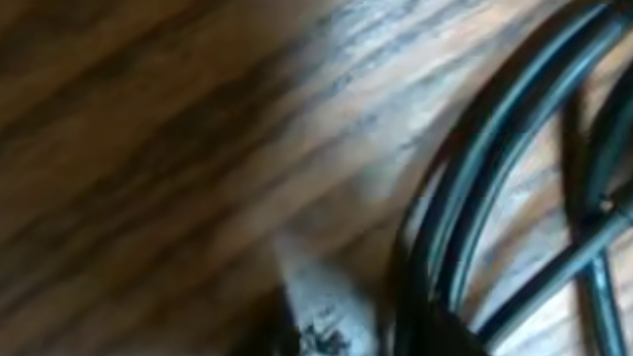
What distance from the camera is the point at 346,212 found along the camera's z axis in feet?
0.30

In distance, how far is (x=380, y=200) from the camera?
9.3cm

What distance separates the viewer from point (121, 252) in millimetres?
90

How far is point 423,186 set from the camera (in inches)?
3.67

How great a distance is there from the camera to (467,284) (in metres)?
0.10

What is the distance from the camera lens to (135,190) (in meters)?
0.09

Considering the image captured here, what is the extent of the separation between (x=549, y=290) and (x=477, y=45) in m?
0.04

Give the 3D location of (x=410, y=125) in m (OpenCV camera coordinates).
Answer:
(0.013, -0.007, 0.088)

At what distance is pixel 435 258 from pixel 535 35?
0.114ft

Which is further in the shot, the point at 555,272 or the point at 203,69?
the point at 555,272

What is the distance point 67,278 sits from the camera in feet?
0.30

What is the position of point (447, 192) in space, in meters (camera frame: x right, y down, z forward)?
(0.019, 0.002, 0.092)

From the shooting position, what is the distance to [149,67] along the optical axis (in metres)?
0.08

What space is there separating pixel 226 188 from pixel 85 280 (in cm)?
2.2

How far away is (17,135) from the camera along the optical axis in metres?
0.08

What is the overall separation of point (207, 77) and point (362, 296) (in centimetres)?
4.1

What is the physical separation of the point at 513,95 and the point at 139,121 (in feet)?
0.16

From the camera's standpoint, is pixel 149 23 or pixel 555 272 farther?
pixel 555 272

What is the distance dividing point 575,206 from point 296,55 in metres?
0.05

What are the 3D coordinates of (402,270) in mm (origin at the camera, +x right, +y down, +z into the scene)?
(13, 14, 99)
